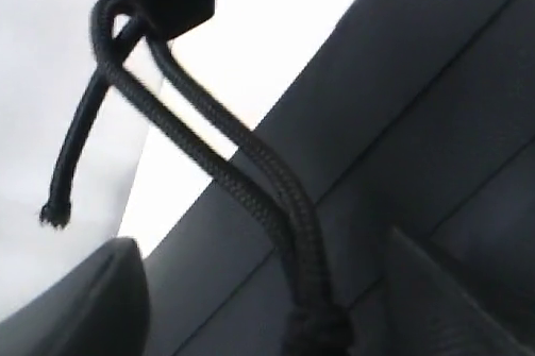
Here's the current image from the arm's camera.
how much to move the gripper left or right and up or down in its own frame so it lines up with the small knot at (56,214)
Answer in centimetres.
Move the gripper 8.1 centimeters to the left and 2.3 centimeters down.

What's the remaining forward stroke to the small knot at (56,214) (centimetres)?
Roughly 8.6 centimeters.

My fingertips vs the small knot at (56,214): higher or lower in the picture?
In the picture, the fingertips appear lower than the small knot at (56,214).

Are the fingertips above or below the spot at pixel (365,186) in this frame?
In the frame, the fingertips are below the spot at pixel (365,186).

